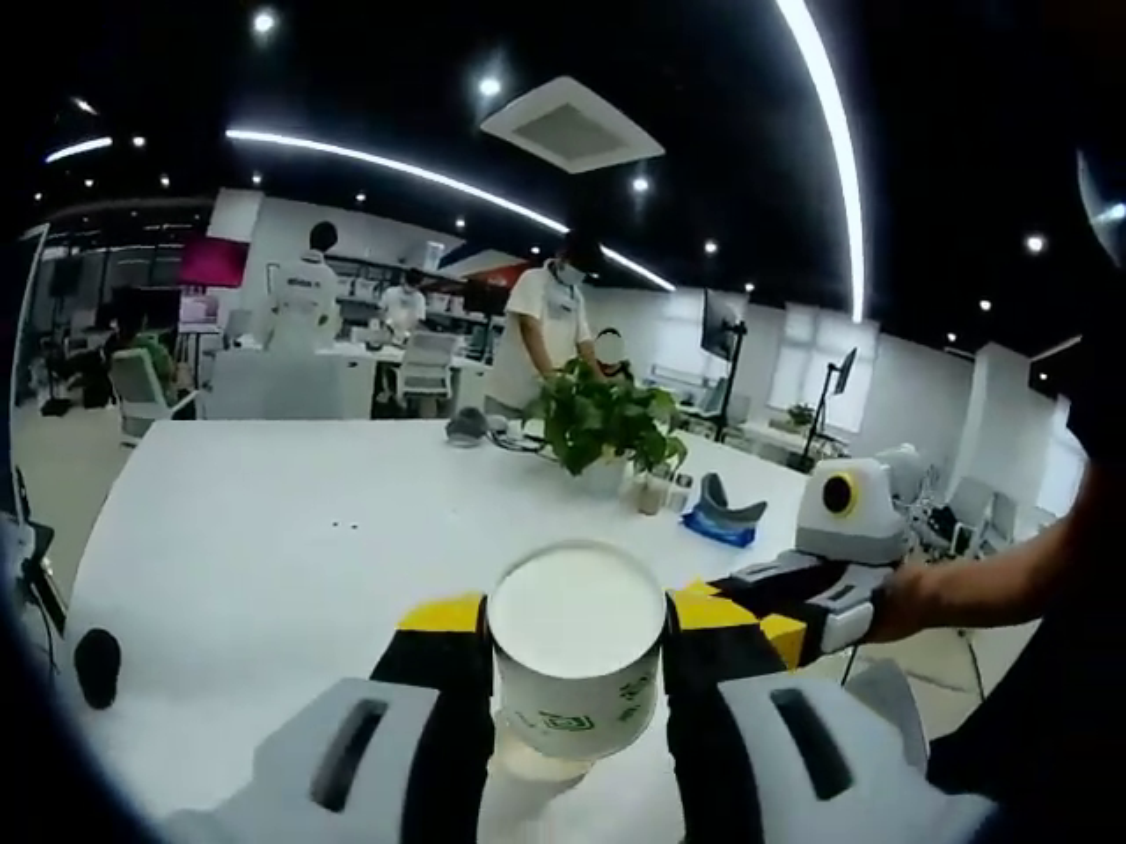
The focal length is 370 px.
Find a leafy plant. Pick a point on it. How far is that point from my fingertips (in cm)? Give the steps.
Where the fingertips would meet: at (563, 563), depth ≈ 12.4 cm
Leafy plant: at (595, 417), depth ≈ 79.5 cm
Forward = object depth - fingertip depth = 79.5 - 12.4 = 67.1 cm
Right of the fingertips ≈ 5.5 cm
Down from the fingertips ≈ -5.6 cm
Straight-line distance = sqrt(forward^2 + right^2 + down^2) = sqrt(67.1^2 + 5.5^2 + (-5.6)^2) = 67.6 cm
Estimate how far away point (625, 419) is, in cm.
80.9
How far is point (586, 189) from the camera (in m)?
3.605
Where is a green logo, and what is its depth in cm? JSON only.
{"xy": [556, 721], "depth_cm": 8.5}
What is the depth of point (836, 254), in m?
3.209
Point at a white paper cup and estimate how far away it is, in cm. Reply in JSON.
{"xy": [576, 614], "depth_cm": 9.1}
